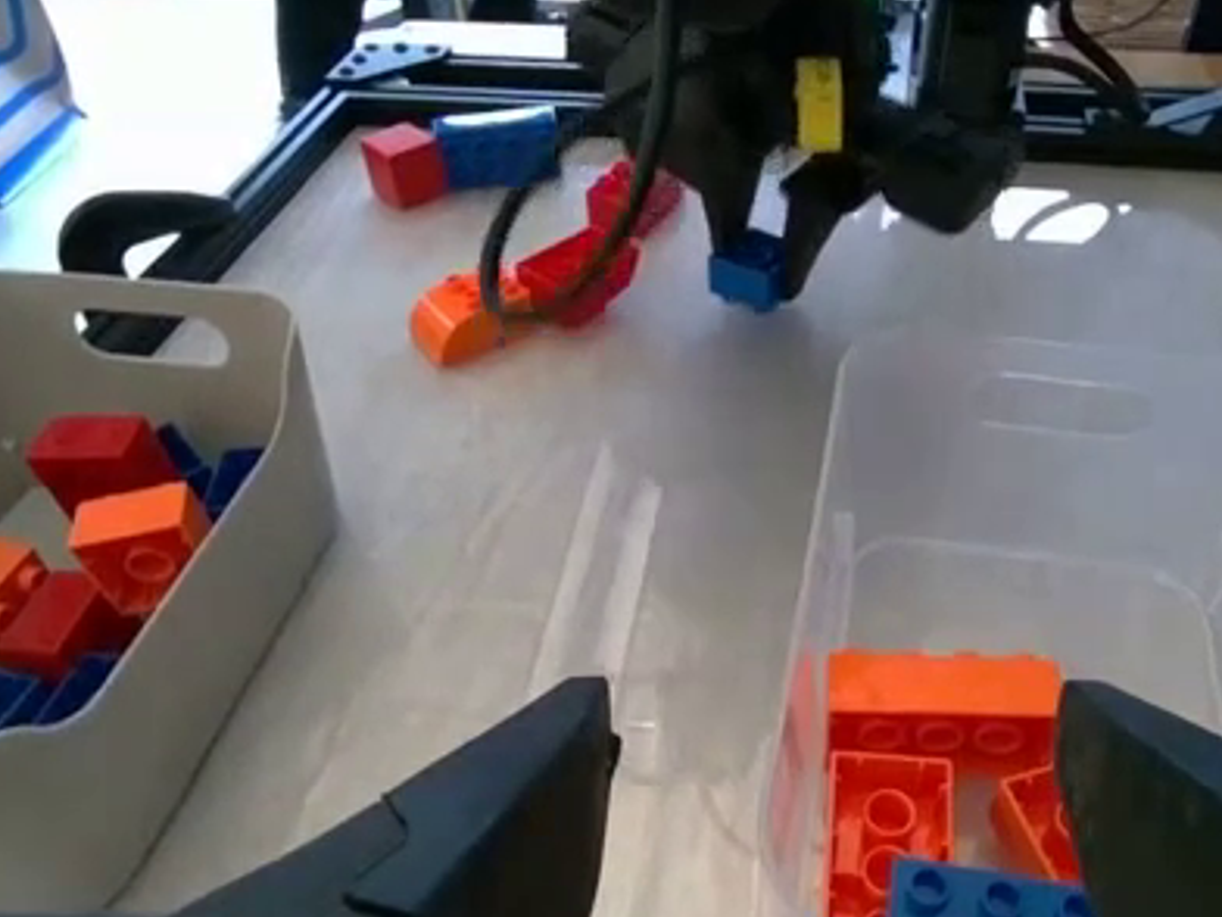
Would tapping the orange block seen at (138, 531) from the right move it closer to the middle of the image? no
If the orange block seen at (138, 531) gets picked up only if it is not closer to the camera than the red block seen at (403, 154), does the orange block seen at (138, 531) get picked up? no
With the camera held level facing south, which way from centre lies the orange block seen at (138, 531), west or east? east
